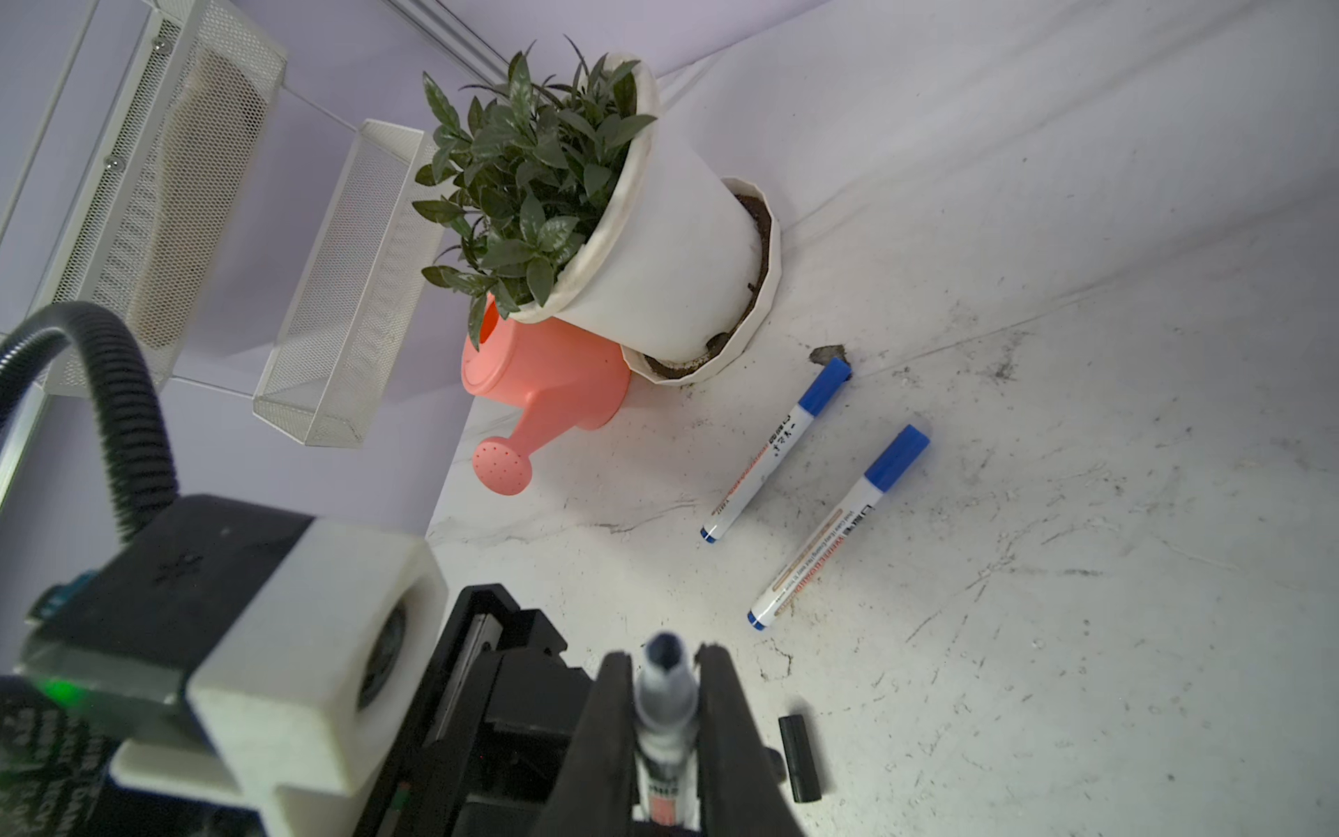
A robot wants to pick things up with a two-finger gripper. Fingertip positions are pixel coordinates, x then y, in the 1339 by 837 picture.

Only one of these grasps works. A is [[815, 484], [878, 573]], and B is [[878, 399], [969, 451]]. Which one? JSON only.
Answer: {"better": "A", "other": "slips"}

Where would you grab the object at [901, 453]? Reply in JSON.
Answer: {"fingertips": [[814, 511], [859, 561]]}

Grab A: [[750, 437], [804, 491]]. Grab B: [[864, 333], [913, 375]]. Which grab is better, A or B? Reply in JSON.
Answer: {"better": "A", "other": "misses"}

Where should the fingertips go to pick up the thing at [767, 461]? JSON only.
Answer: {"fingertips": [[761, 442], [795, 478]]}

